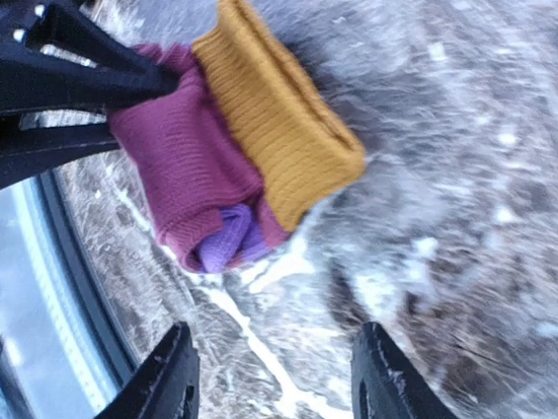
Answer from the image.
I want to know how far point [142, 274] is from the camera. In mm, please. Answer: 174 mm
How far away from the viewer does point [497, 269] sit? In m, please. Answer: 0.08 m
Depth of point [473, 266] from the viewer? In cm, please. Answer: 9 cm
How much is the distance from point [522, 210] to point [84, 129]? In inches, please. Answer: 6 in
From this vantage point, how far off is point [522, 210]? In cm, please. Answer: 8 cm
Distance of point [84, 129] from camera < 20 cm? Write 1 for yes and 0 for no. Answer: 1
